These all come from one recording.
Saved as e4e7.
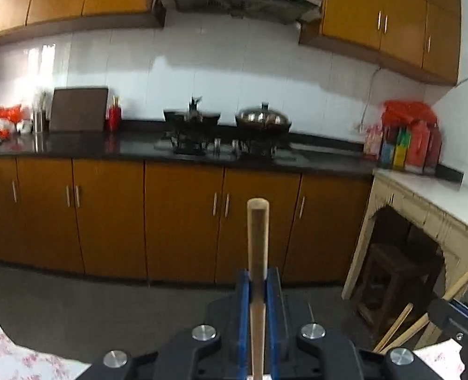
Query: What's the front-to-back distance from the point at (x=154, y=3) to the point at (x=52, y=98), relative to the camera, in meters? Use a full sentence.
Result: The distance from the camera to the point at (x=52, y=98) exceeds that to the point at (x=154, y=3) by 0.34 m.
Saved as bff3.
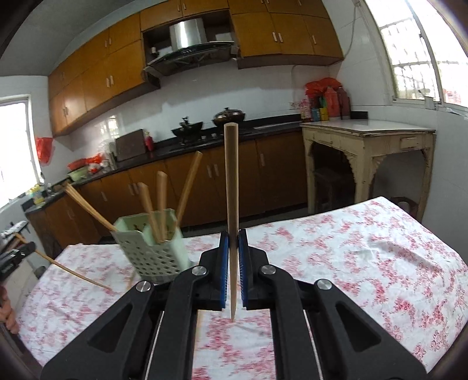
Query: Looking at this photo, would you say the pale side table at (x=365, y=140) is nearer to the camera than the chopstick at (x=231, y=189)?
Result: no
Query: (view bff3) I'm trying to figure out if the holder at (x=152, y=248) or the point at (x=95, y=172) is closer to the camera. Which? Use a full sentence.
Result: In the depth comparison of the holder at (x=152, y=248) and the point at (x=95, y=172), the closer one is the holder at (x=152, y=248).
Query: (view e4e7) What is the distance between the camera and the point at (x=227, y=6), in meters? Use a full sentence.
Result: Measured from the camera, the point at (x=227, y=6) is 1.41 m away.
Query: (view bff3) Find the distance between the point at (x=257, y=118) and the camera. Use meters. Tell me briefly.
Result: The depth at the point at (x=257, y=118) is 1.84 m.
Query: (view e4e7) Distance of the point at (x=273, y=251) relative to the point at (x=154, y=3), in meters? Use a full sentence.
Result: Going straight from the point at (x=154, y=3) to the point at (x=273, y=251) covers 1.50 m.
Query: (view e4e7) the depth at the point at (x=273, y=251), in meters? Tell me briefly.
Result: The point at (x=273, y=251) is at a depth of 1.52 m.
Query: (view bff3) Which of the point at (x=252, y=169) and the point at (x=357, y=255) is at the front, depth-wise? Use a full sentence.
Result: The nearer to the camera, of the point at (x=252, y=169) and the point at (x=357, y=255), is the point at (x=357, y=255).
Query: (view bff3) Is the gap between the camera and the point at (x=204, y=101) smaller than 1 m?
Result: no
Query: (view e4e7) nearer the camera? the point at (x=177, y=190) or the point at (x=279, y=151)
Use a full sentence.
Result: Looking at the point at (x=177, y=190) and the point at (x=279, y=151), what sits nearer the lens is the point at (x=177, y=190).
